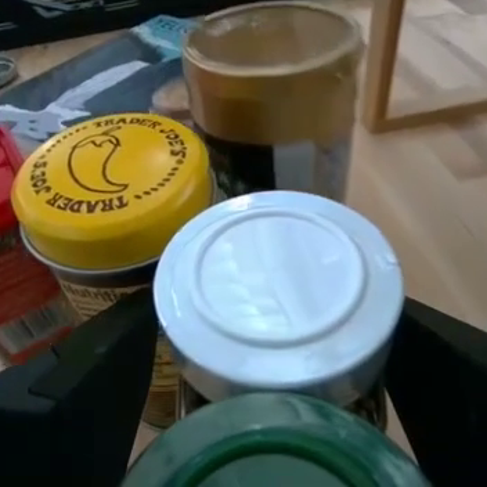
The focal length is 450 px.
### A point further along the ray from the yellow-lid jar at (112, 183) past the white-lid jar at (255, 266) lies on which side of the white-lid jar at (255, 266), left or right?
right

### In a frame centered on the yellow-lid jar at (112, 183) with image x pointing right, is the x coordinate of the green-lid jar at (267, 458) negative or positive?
positive

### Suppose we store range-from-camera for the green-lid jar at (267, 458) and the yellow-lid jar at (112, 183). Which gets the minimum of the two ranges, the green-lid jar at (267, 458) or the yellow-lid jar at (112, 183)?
the green-lid jar

